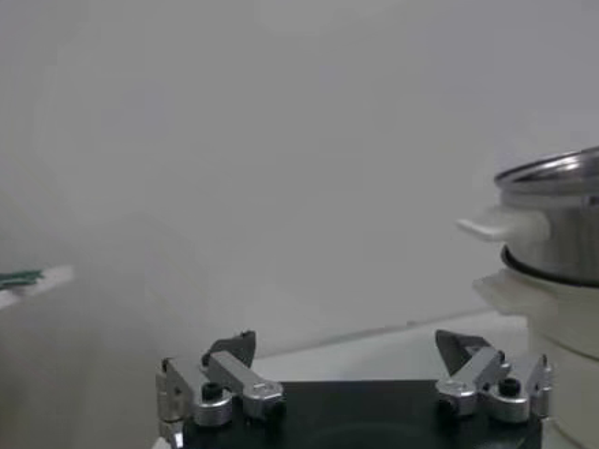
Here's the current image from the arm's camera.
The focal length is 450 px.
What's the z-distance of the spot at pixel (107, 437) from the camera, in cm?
73.6 centimetres.

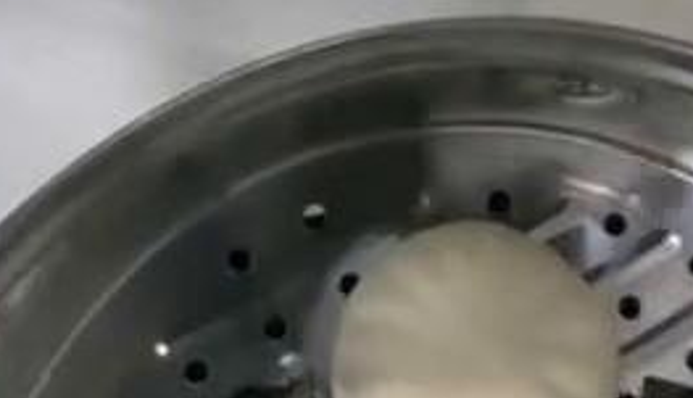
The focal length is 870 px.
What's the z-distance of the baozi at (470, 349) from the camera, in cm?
20.6 centimetres.

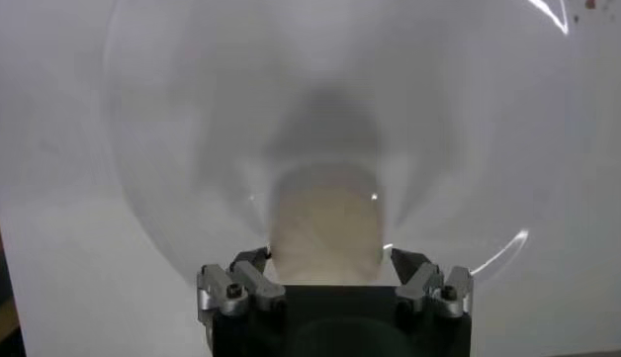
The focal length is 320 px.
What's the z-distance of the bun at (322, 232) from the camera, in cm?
23.3 centimetres.

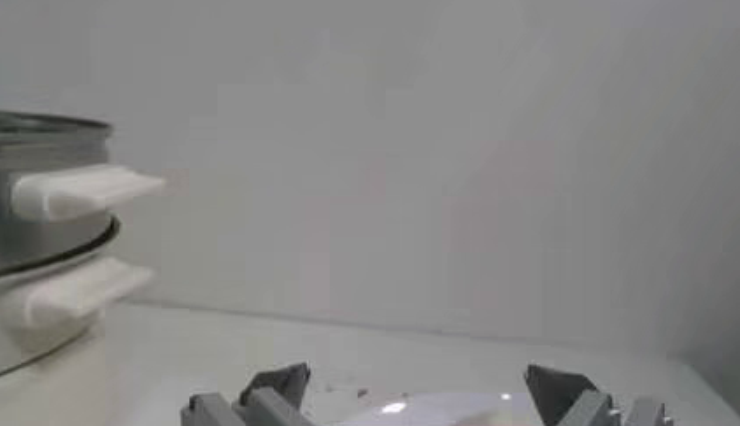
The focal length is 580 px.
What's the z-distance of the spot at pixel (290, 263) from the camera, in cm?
64.8 centimetres.

